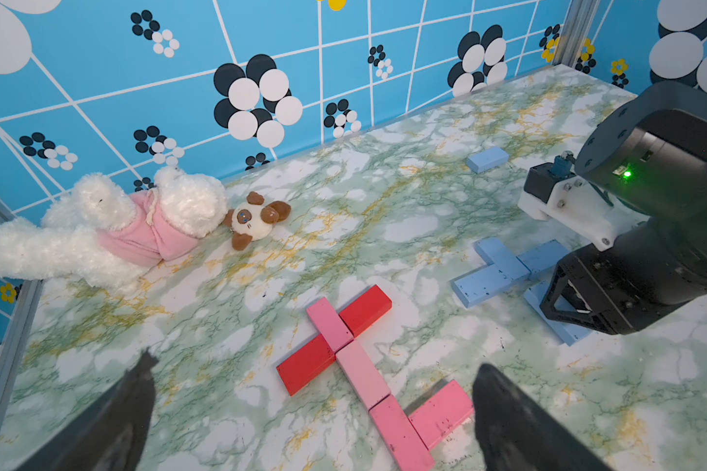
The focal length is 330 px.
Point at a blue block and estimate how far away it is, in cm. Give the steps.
Location: (488, 159)
Opposite edges: (468, 167), (505, 152)
Span in the image = sqrt((505 - 468)^2 + (167 - 152)^2) = 40 px
True span: about 6.8 cm
Depth = focal length * true span / span in the image = 330 * 6.8 / 40 = 56.1 cm
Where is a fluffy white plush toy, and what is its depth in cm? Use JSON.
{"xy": [104, 236], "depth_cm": 40.4}
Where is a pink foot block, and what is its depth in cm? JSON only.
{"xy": [445, 411], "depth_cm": 31.6}
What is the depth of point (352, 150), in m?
0.645
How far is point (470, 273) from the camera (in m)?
0.427
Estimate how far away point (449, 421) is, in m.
0.310
